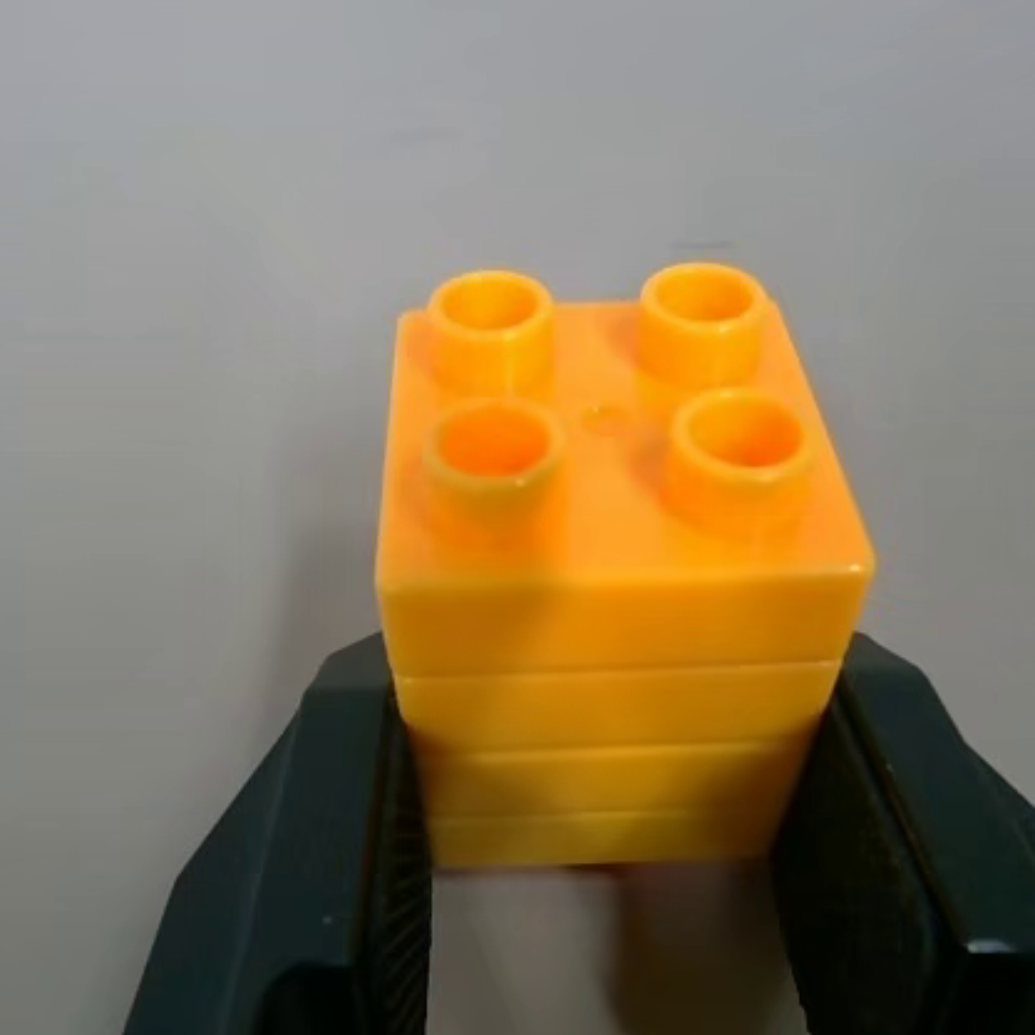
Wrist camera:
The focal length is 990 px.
Q: How wide must the gripper open to fit around the small yellow-orange studded plastic cube, in metres? No need to be exact.
A: I'd estimate 0.03 metres.
